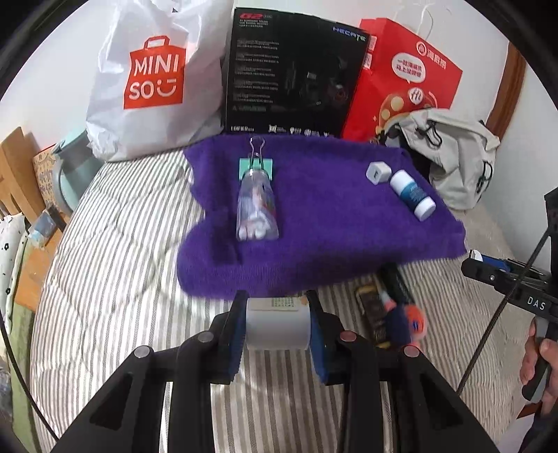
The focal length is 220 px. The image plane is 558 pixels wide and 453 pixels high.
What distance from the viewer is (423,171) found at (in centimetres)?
35.3

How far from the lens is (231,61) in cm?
23.1

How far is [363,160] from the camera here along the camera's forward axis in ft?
1.066

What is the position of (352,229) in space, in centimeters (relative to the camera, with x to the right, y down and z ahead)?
(8.7, -1.4, 23.4)

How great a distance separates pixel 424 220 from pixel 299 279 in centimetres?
23.8

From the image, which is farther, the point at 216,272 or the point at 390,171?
the point at 390,171

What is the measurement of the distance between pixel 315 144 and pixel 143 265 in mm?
282

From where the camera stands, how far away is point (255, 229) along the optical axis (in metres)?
0.194

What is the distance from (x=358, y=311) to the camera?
0.588 feet

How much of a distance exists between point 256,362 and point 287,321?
7.7 cm

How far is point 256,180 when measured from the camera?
0.209 metres

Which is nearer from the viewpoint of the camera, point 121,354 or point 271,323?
point 271,323

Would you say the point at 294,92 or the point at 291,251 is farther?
the point at 294,92

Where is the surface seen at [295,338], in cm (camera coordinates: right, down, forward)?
(0.9, 4.6, 9.4)

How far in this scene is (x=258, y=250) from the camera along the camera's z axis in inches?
7.90

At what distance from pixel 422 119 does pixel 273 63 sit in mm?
256

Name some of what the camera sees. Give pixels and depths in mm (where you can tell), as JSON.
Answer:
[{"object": "white roll", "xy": [278, 323], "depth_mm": 95}, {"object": "blue-banded tube", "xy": [412, 194], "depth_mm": 258}, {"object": "purple towel", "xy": [324, 223], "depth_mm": 233}, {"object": "clear bottle", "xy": [258, 206]}, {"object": "striped bed", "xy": [114, 279], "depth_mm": 168}]

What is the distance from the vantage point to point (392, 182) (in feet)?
0.936
